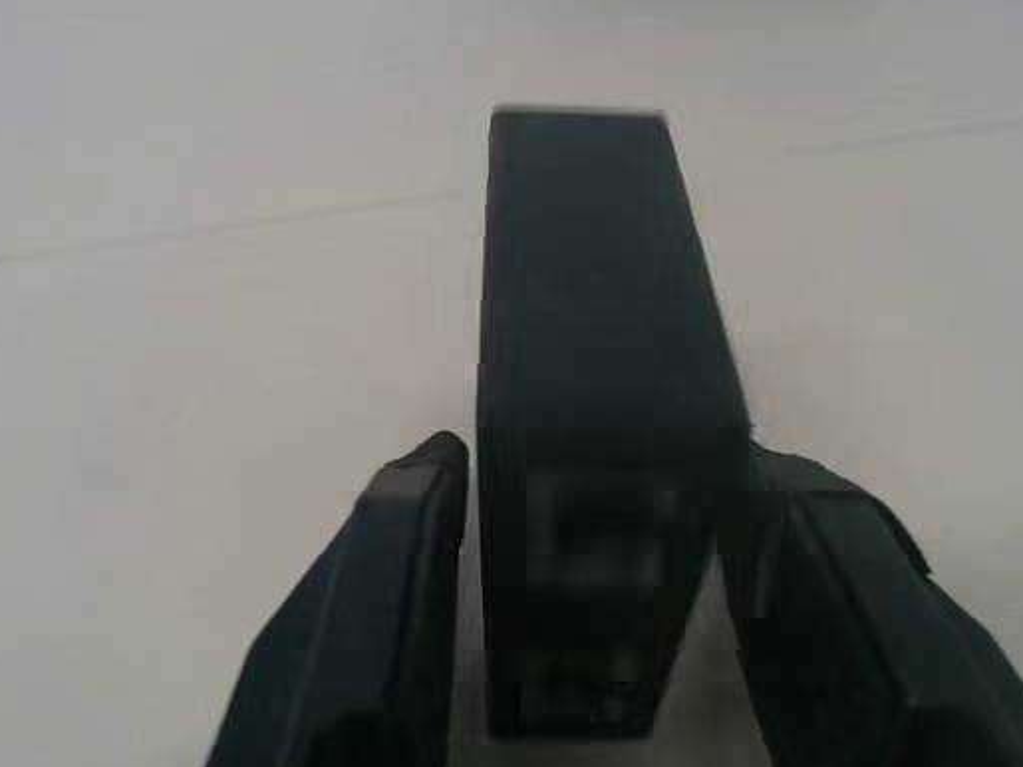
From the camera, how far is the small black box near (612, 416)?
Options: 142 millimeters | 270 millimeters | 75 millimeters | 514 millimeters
75 millimeters
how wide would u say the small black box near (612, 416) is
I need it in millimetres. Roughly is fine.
25 millimeters
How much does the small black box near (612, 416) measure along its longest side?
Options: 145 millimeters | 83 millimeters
83 millimeters
